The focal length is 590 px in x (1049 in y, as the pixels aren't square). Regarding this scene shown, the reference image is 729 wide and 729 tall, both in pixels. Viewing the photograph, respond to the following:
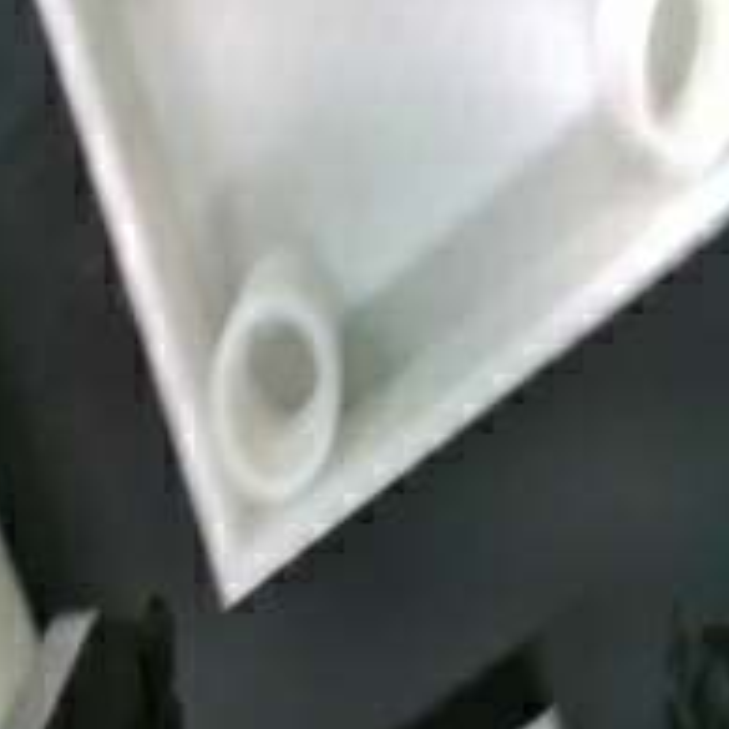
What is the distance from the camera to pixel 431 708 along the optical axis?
8.11 inches

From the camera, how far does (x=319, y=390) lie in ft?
0.567

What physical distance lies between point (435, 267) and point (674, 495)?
0.093 m

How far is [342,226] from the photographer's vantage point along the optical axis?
0.174 m

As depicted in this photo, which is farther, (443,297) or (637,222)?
(443,297)

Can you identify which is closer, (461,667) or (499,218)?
(499,218)

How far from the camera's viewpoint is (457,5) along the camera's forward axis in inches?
6.48

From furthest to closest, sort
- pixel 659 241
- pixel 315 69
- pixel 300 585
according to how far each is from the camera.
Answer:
pixel 300 585 → pixel 315 69 → pixel 659 241

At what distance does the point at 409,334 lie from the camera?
17.9 centimetres

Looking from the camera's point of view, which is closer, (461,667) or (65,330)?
(65,330)

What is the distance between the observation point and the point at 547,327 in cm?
14.9

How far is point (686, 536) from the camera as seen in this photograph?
0.648 ft

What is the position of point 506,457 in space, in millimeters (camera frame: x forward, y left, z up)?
(190, -46, -17)

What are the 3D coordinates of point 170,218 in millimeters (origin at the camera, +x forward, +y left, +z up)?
(164, 53, 23)

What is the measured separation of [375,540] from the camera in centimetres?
19.4

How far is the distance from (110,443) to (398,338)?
0.091 m

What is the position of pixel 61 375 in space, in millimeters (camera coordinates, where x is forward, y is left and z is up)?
(181, 91, -2)

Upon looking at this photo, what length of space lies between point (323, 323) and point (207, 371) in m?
0.034

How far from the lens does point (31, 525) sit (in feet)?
0.621

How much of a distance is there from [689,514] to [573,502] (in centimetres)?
4.0

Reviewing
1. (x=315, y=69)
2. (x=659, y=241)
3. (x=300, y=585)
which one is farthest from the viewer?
(x=300, y=585)

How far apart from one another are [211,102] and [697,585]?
181 mm

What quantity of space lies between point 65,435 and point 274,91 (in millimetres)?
88
